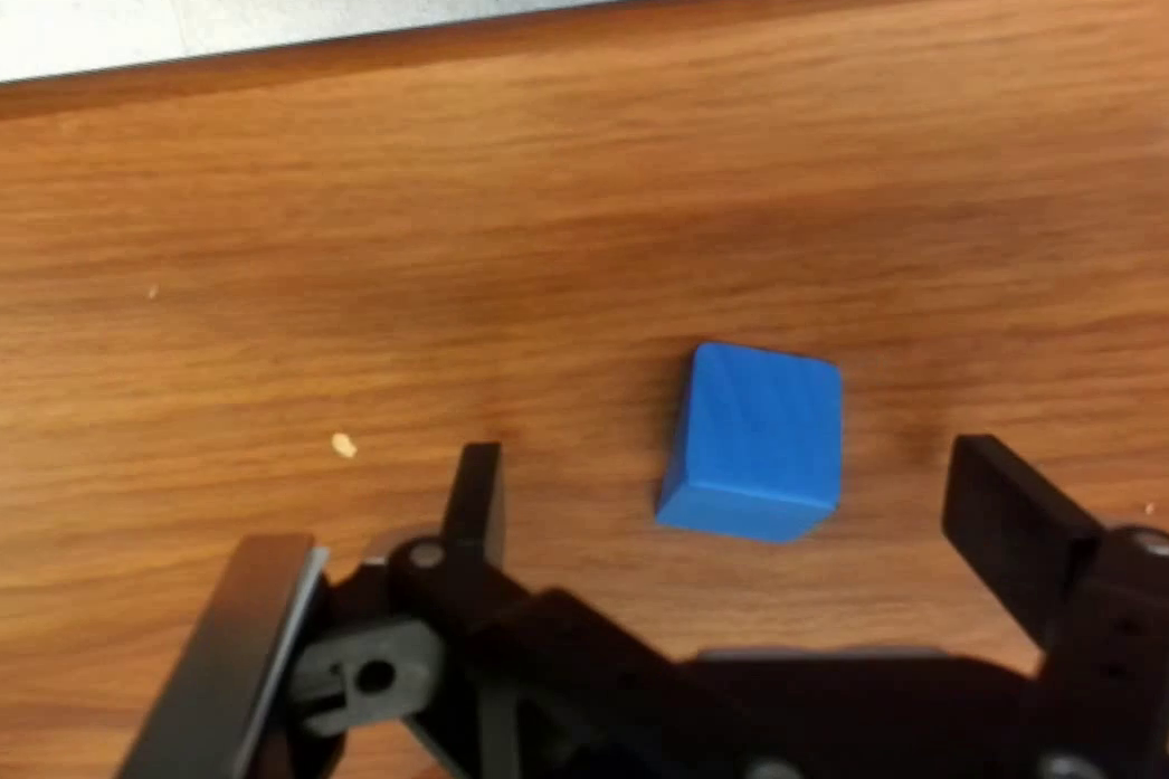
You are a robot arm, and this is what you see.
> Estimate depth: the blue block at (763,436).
15.6 centimeters
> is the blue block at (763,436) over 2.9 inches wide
no
